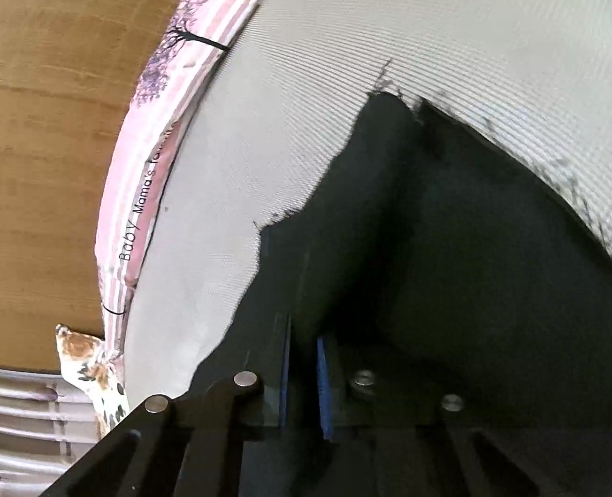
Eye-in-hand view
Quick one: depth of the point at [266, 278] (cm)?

It's 16.4 cm away.

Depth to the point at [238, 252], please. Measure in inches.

Maybe 8.9 in.

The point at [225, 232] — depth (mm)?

249 mm from the camera.

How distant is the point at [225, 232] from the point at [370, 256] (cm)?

Best guess: 15.9 cm.

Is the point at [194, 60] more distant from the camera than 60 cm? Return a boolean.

false

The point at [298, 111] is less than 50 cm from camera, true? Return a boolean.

true

